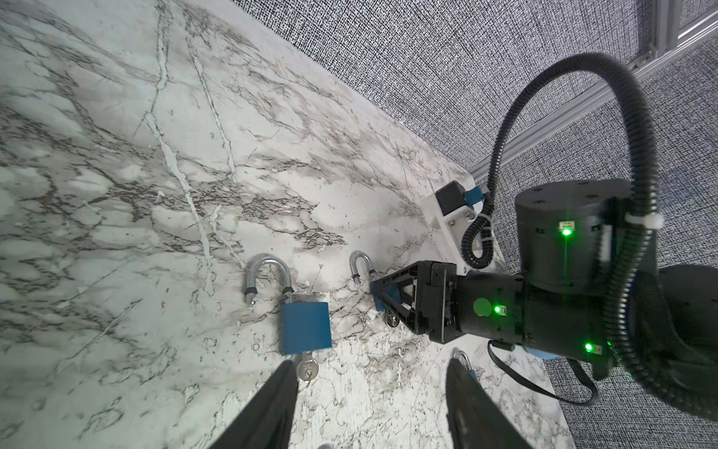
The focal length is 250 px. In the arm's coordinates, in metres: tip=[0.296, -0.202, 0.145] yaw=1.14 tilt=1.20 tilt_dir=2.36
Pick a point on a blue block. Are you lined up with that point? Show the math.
Blue block: pixel (305, 317)
Going straight down, the gripper lands at: (237, 396)
Gap right in the picture ≈ 0.037 m
Gap up in the picture ≈ 0.056 m
Picture right, in the arm's axes = (cos(yaw), sin(yaw)) = (cos(1.14), sin(1.14)) = (0.418, 0.909)
Picture up, in the arm's axes = (-sin(yaw), cos(yaw)) = (-0.909, 0.418)
Move = gap right · picture right + gap up · picture up = 0.037 · (0.418, 0.909) + 0.056 · (-0.909, 0.418) = (-0.035, 0.057) m
New position = tip + move = (0.296, -0.202) + (-0.035, 0.057) = (0.261, -0.145) m
Distance to move = √((-0.035)² + 0.057²) = 0.067 m
Lined up (within 0.02 m)? 0.067 ≥ 0.02, so no
